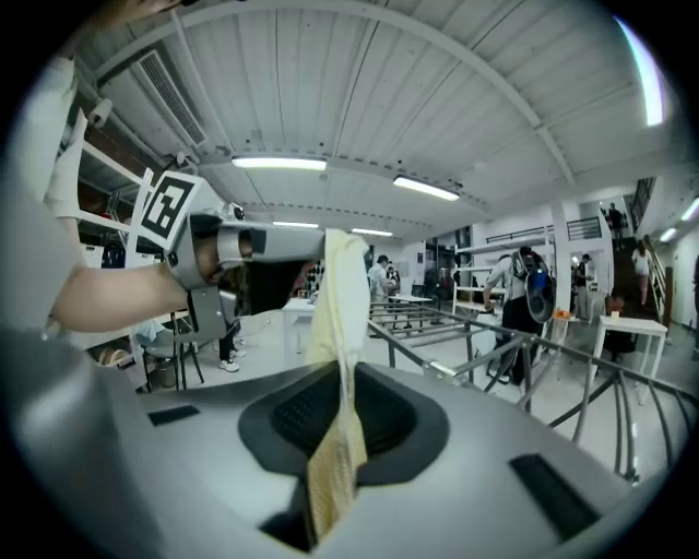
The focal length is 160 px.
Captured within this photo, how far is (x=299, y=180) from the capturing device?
2.699m

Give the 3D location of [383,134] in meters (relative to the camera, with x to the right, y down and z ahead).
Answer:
(0.385, -1.831, 1.631)

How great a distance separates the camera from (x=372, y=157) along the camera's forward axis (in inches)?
82.08

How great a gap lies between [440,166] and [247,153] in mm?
2933

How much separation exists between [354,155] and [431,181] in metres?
1.478

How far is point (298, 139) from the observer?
1.698 m

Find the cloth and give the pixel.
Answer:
(336, 307)

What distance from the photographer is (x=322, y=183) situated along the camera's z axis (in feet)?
9.297

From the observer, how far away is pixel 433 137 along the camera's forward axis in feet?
5.028

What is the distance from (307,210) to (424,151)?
9.923 ft

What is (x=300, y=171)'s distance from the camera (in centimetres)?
243.9

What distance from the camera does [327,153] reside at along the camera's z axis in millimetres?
2017

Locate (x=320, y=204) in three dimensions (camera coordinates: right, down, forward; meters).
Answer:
(-0.789, -1.871, 3.746)

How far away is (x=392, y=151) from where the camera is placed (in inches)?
75.43

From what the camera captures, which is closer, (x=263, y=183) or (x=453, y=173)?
(x=453, y=173)

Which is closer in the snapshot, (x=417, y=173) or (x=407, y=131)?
(x=407, y=131)

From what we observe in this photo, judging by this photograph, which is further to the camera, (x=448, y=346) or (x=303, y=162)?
(x=448, y=346)
